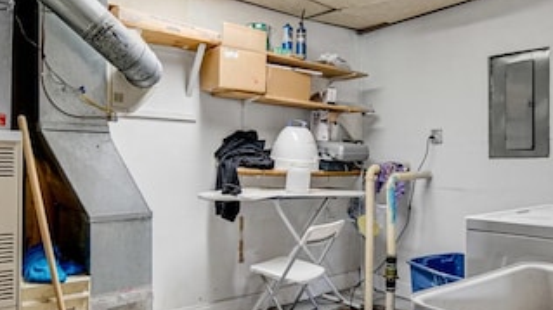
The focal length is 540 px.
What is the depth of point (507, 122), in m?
2.740
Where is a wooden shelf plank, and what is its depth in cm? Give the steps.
Pixel: (288, 103)
Endpoints: (210, 92), (371, 111)
Size in pixels = √((371 - 210)² + (111 - 92)²) = 162 px
True size ≈ 90.7 cm
Distance = focal length · true size / size in pixels = 540 · 90.7 / 162 = 302.3 cm
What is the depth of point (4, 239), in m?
1.714
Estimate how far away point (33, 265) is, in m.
1.893
